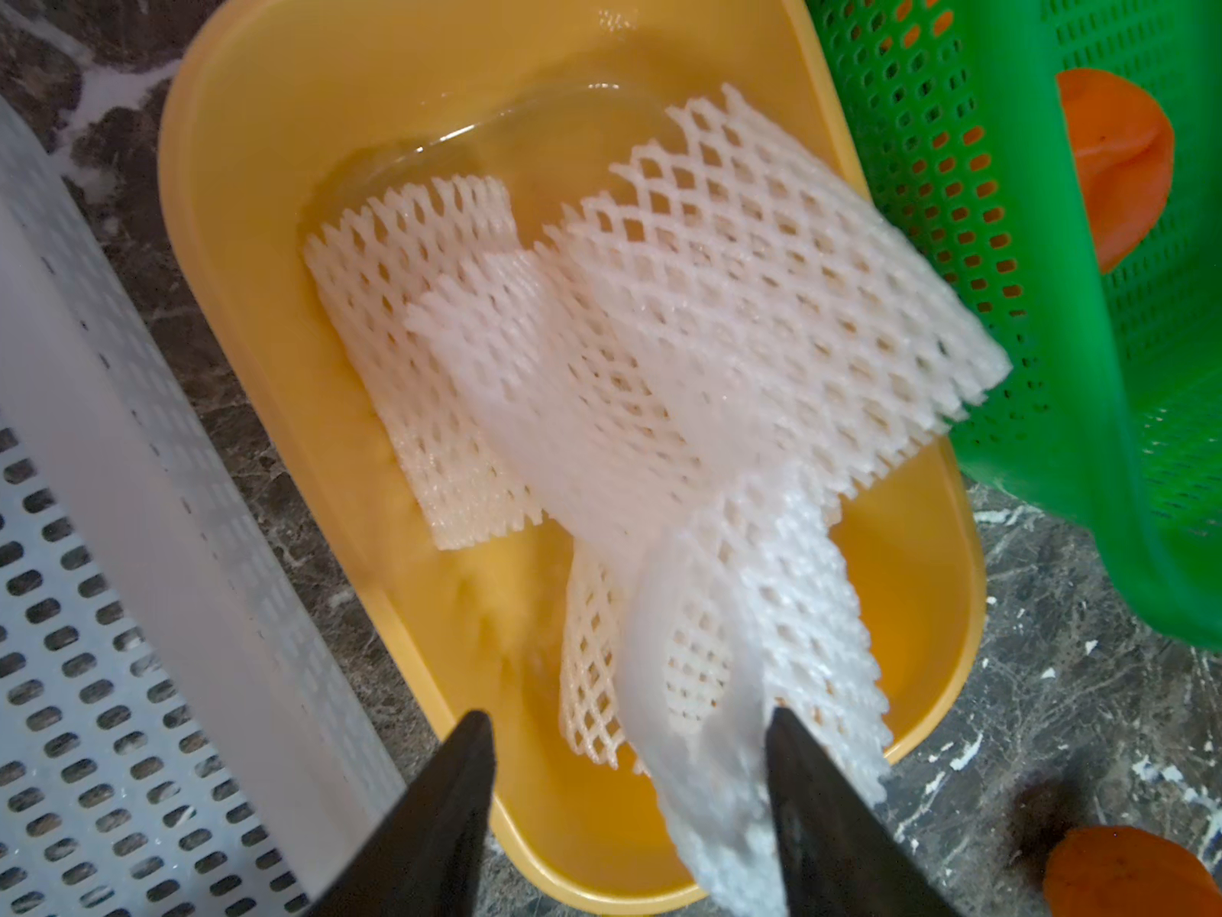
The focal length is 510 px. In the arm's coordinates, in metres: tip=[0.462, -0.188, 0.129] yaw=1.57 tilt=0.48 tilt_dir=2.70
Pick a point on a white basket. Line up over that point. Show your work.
White basket: pixel (74, 804)
Spot straight below the gripper: (574, 601)
Gap right in the picture ≈ -0.159 m
Gap up in the picture ≈ -0.062 m
Picture right, in the arm's axes = (cos(yaw), sin(yaw)) = (cos(1.57), sin(1.57)) = (0.001, 1.000)
Picture up, in the arm's axes = (-sin(yaw), cos(yaw)) = (-1.000, 0.001)
Move = gap right · picture right + gap up · picture up = -0.159 · (0.001, 1.000) + (-0.062) · (-1.000, 0.001) = (0.062, -0.159) m
Goal = tip + move = (0.462, -0.188) + (0.062, -0.159) = (0.524, -0.347) m
Distance to move = √(0.062² + (-0.159)²) = 0.171 m
Lined up before moving (within 0.02 m)? 0.171 ≥ 0.02, so no
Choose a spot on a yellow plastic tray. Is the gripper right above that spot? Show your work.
Yellow plastic tray: pixel (308, 84)
Spot straight below the gripper: (574, 601)
Gap right in the picture ≈ -0.068 m
Gap up in the picture ≈ 0.134 m
Picture right, in the arm's axes = (cos(yaw), sin(yaw)) = (cos(1.57), sin(1.57)) = (0.001, 1.000)
Picture up, in the arm's axes = (-sin(yaw), cos(yaw)) = (-1.000, 0.001)
Move = gap right · picture right + gap up · picture up = -0.068 · (0.001, 1.000) + 0.134 · (-1.000, 0.001) = (-0.134, -0.068) m
Goal = tip + move = (0.462, -0.188) + (-0.134, -0.068) = (0.328, -0.256) m
Distance to move = √((-0.134)² + (-0.068)²) = 0.150 m
Lined up (within 0.02 m)? 0.150 ≥ 0.02, so no
